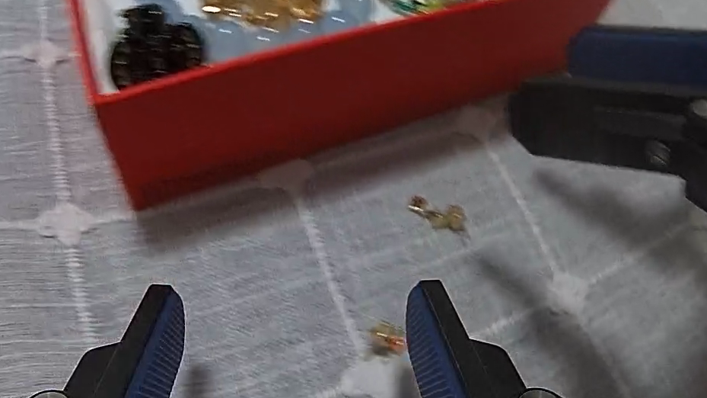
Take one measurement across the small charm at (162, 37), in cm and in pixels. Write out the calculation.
Actual size: about 2.2 cm
Opposite edges: (110, 53), (193, 28)
Size in pixels = sqrt((193 - 110)^2 + (53 - 28)^2) = 87 px
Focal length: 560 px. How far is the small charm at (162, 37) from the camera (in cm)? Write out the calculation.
Depth = focal length * actual size / size in pixels = 560 * 2.2 / 87 = 14.2 cm
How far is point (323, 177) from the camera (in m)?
0.180
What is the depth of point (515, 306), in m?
0.159
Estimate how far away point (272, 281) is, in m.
0.159
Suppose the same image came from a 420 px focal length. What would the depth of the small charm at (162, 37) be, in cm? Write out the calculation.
Depth = focal length * actual size / size in pixels = 420 * 2.2 / 87 = 10.6 cm
